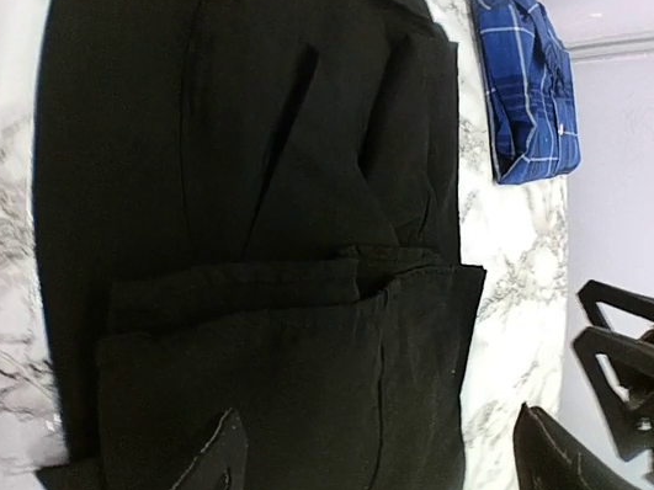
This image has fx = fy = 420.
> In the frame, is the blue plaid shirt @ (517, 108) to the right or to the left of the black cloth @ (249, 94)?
right
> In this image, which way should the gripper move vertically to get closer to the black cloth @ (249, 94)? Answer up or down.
up
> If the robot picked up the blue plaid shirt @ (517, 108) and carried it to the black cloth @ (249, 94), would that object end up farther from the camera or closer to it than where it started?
closer
